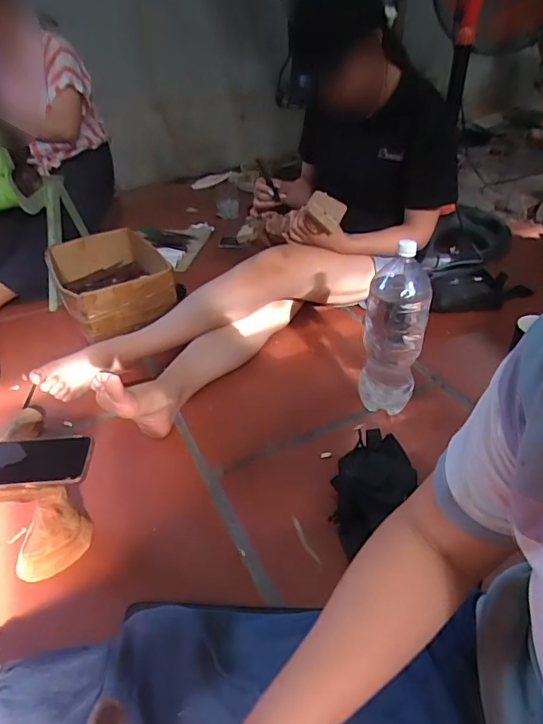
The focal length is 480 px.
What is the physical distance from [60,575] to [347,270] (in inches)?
31.69

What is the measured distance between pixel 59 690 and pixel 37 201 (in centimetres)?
110.0

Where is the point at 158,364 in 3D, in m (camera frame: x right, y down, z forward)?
(-0.243, 0.006, 1.034)

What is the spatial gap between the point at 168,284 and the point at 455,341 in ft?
2.25

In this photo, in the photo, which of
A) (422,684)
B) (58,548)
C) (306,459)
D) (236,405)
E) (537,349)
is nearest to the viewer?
(537,349)

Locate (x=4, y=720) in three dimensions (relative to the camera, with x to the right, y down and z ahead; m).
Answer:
(-0.261, 0.350, 0.471)

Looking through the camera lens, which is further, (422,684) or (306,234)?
(306,234)

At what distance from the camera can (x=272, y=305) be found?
1.09 meters

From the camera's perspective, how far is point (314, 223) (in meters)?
1.00

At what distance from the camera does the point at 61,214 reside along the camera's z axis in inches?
51.14

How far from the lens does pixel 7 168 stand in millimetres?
1096

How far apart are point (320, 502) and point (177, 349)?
0.45 m

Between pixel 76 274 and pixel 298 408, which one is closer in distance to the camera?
pixel 298 408

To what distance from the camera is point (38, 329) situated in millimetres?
1192

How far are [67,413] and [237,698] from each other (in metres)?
0.69

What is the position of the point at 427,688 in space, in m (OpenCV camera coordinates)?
(0.129, 0.272, 0.401)

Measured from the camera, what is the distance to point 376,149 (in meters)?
1.19

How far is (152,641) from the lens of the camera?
462 millimetres

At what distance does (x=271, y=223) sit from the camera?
1.13 metres

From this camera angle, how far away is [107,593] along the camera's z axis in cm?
68.9

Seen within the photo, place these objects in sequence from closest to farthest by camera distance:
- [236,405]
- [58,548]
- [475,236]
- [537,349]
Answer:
[537,349], [58,548], [236,405], [475,236]

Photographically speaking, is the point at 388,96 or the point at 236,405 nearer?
the point at 236,405

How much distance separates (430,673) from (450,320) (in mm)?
876
